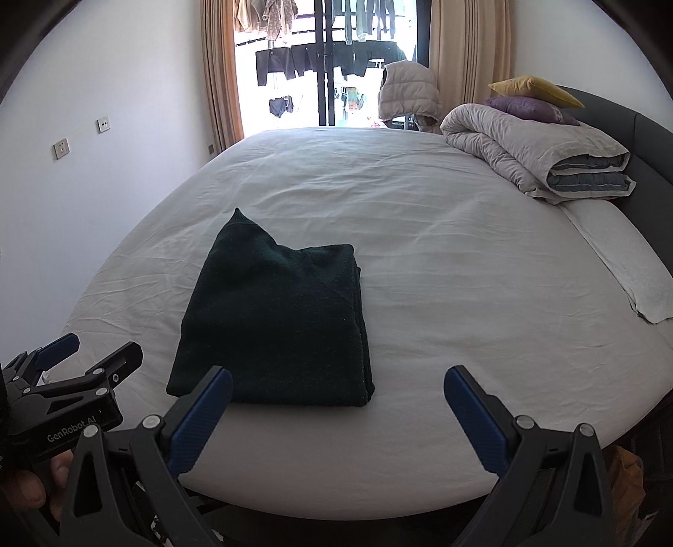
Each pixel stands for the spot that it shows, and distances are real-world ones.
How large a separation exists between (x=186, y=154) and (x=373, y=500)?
9.566ft

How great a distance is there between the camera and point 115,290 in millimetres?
407

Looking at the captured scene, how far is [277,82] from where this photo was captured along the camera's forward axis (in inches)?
101.94

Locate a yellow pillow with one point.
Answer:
(534, 88)

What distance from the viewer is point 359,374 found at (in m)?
0.28

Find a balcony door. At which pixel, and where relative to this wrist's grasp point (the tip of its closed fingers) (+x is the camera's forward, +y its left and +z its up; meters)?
(332, 84), offset (2.450, 0.056, 2.715)

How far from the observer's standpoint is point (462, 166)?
3.130 ft

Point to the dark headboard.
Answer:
(648, 139)

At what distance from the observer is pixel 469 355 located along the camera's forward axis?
32.6cm

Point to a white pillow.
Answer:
(622, 256)

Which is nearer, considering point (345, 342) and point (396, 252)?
point (345, 342)

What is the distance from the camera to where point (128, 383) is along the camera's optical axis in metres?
0.28

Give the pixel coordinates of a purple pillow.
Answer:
(525, 107)

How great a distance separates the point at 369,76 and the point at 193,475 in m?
3.80

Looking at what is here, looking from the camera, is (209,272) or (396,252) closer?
(209,272)

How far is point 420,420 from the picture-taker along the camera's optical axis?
26.3 centimetres

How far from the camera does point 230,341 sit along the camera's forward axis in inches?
11.41

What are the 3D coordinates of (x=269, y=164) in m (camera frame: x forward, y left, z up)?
(0.864, 0.247, 0.473)

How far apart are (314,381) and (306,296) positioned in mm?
120

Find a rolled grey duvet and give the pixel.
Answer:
[542,160]

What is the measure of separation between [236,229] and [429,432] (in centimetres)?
41.0

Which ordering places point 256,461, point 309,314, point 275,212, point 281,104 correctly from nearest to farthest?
point 256,461, point 309,314, point 275,212, point 281,104

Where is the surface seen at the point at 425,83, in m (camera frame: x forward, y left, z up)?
(1.860, -0.892, 2.088)
